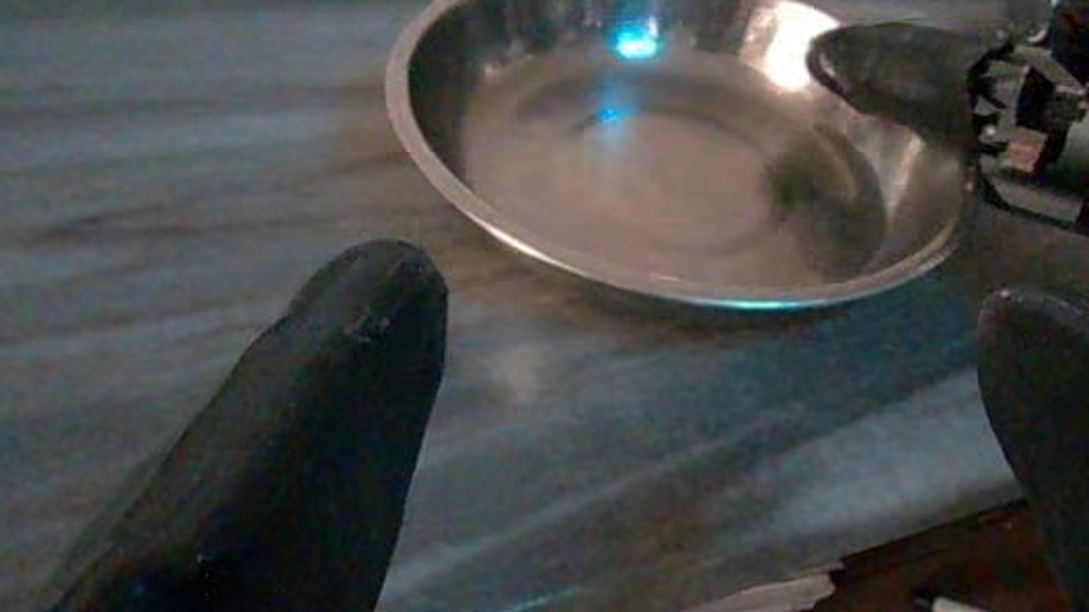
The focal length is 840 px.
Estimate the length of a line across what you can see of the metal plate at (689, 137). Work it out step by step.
Actual size ≈ 17.0 cm
Endpoints: (394, 53), (961, 214)
Apparent size = √((961 − 394)² + (214 − 53)²) = 589 px
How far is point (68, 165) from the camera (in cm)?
20.9
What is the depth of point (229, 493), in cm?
6.0
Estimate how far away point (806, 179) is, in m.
0.281
